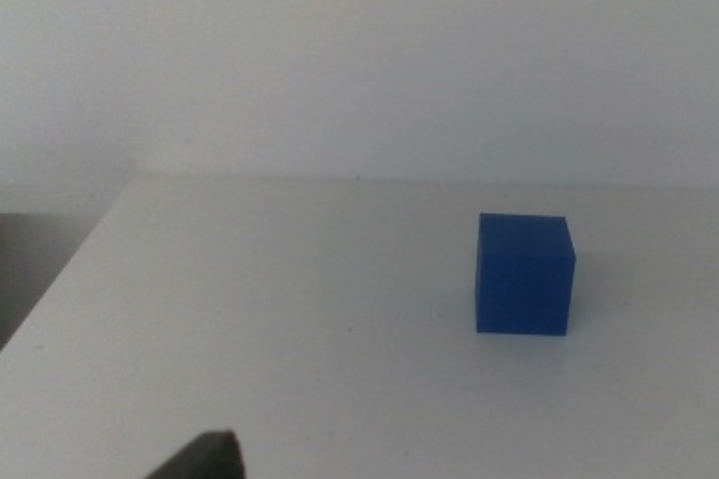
[request] From this photo, how wide is the blue cube (centimetres)? Return JSON.
[reply] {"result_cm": 5.2}
[request] From the camera, how far is the white table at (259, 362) (centimetres)? Return JSON.
[reply] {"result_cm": 43.3}
[request] Tell me how far into the scene the blue cube sits, measured from the camera. Measure in centimetres. Return JSON.
[reply] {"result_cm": 43.9}
